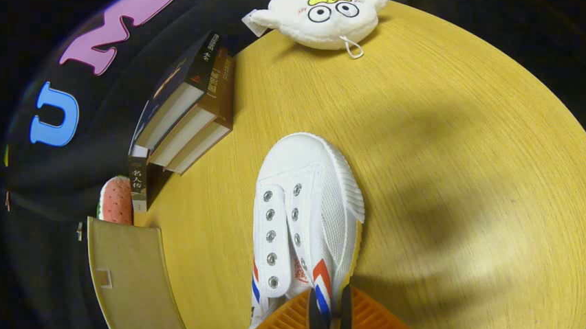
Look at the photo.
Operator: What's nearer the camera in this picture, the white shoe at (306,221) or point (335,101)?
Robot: The white shoe at (306,221)
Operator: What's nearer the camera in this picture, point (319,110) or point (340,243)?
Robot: Point (340,243)
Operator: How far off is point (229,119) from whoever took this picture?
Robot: 14.0 in
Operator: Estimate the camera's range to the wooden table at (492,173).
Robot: 4.6 in
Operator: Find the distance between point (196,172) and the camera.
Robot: 15.0 in
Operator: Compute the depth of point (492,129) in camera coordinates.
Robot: 5.0 in
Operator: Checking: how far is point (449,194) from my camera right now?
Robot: 5.3 in
